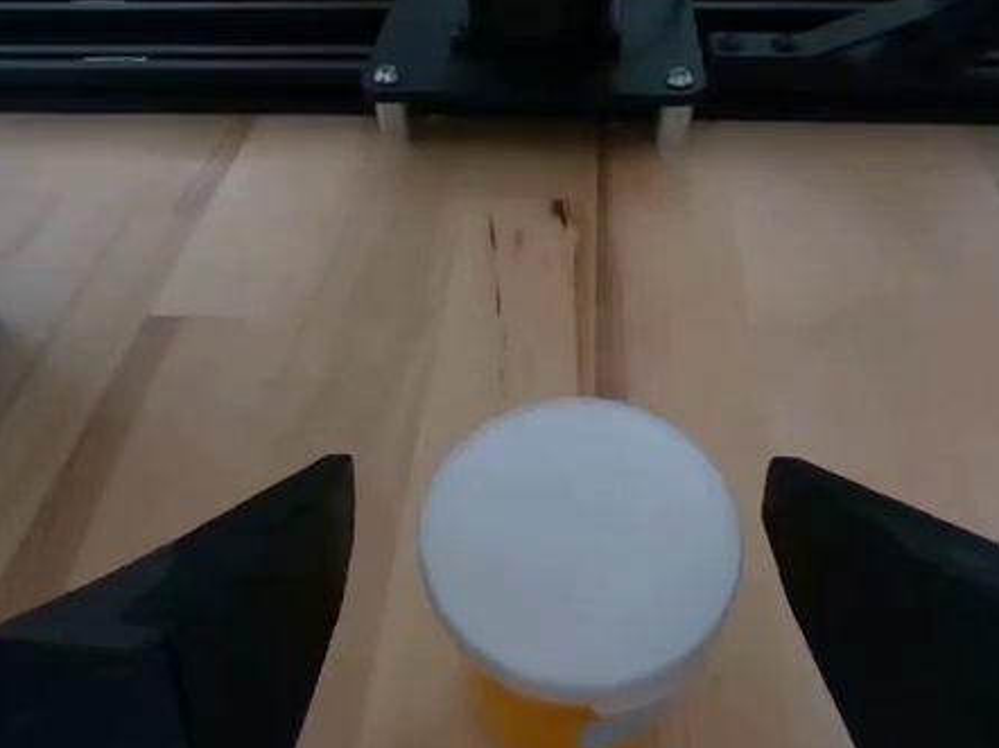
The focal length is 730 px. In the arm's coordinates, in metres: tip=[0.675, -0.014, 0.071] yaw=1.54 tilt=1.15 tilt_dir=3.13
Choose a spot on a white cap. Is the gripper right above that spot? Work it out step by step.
White cap: pixel (581, 518)
Going straight down, the gripper lands at: (576, 497)
Gap right in the picture ≈ 0.000 m
Gap up in the picture ≈ -0.006 m
Picture right, in the arm's axes = (cos(yaw), sin(yaw)) = (cos(1.54), sin(1.54)) = (0.031, 1.000)
Picture up, in the arm's axes = (-sin(yaw), cos(yaw)) = (-1.000, 0.031)
Move = gap right × picture right + gap up × picture up = 0.000 × (0.031, 1.000) + (-0.006) × (-1.000, 0.031) = (0.006, 0.000) m
Target = tip + move = (0.675, -0.014) + (0.006, 0.000) = (0.681, -0.014) m
Length of the move = √(0.006² + 0.000²) = 0.006 m
Lined up (within 0.02 m)? 0.006 < 0.02, so yes
